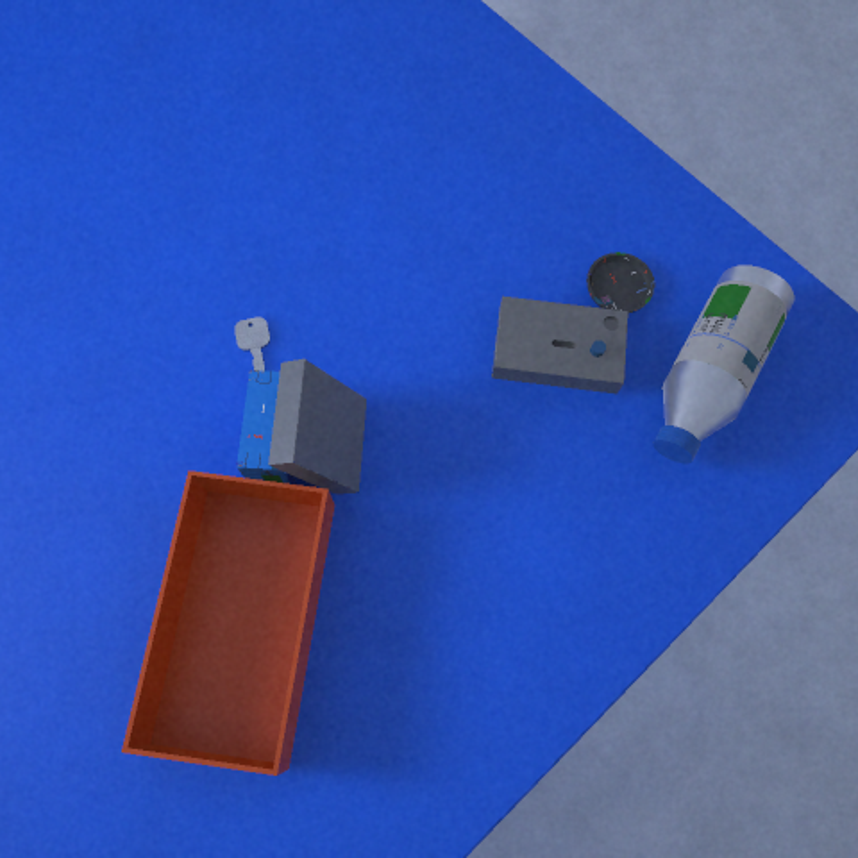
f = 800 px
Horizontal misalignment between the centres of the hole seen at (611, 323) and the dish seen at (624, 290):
4.5 centimeters
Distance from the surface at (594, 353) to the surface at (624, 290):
7.9 centimeters
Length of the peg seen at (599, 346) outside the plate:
0.7 centimeters
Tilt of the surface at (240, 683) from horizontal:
0°
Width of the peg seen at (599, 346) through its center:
1.1 centimeters
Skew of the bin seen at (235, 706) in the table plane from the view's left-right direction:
82°
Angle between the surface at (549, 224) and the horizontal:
0°
